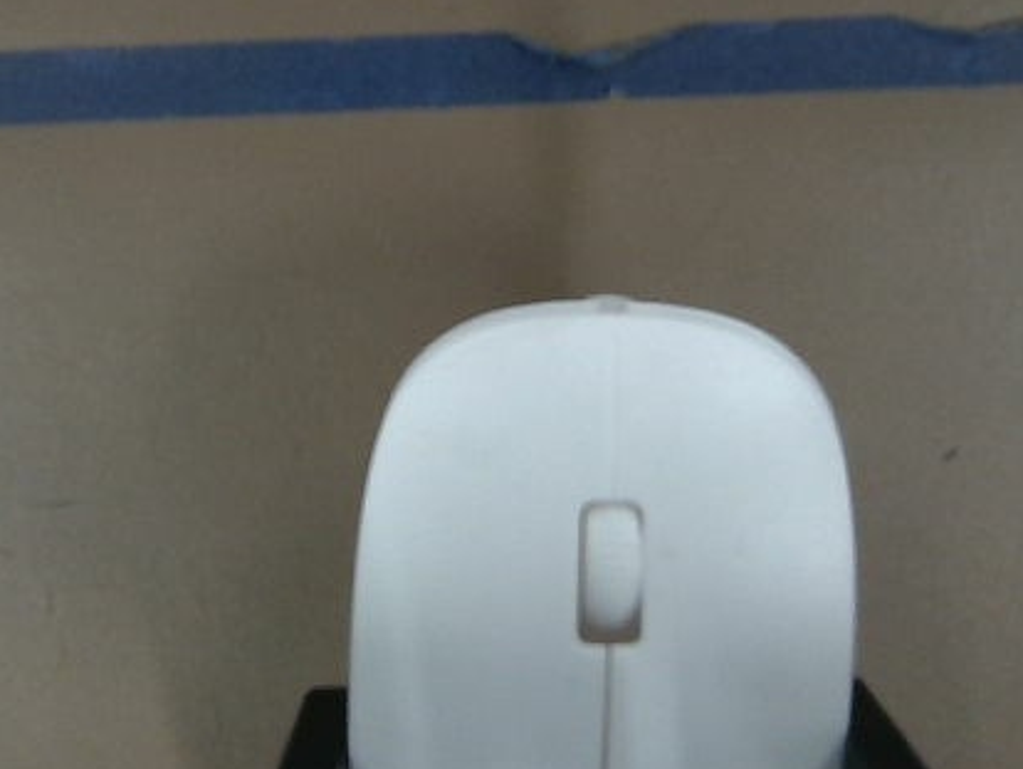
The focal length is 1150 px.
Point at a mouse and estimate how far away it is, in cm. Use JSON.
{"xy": [604, 636], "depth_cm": 13.1}
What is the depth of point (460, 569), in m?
0.131
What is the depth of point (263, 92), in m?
0.160
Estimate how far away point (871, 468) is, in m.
0.175
